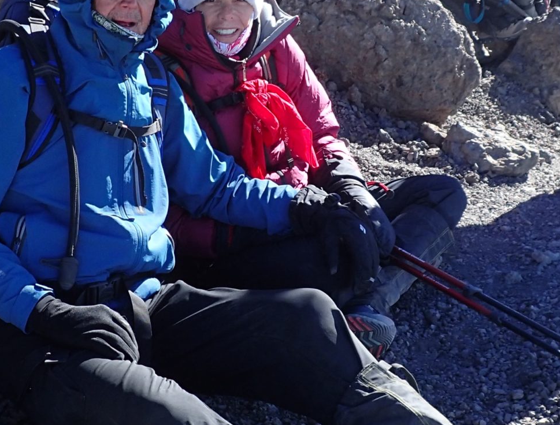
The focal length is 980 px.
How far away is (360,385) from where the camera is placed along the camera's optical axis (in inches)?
155

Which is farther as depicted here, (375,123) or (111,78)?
(375,123)

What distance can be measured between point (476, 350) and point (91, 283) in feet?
7.39

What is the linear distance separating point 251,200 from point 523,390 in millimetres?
1624

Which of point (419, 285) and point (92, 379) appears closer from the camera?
point (92, 379)

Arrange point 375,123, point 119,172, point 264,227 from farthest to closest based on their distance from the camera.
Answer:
point 375,123, point 264,227, point 119,172

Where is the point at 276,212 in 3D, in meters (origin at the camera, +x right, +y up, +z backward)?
(-0.02, 0.00, -4.93)

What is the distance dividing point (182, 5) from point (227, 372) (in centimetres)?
203

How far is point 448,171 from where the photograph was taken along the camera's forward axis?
7.39 metres

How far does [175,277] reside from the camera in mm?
5085

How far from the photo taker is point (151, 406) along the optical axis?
3.46 m

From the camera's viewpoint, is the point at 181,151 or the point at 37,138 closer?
the point at 37,138

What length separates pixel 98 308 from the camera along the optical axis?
146 inches

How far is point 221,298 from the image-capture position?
13.7 feet

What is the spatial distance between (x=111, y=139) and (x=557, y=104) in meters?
6.19

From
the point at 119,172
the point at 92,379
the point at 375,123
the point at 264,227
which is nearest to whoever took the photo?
the point at 92,379

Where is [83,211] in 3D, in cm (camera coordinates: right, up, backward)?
(-82, 0, -402)

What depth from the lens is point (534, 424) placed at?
182 inches

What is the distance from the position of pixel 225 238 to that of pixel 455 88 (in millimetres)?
3572

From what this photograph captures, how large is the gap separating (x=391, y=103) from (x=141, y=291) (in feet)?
13.6

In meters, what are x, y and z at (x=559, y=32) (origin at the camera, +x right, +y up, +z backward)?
(2.61, 1.69, -9.62)

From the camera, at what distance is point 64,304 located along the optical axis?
3.70 m

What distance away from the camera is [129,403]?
3.48 m
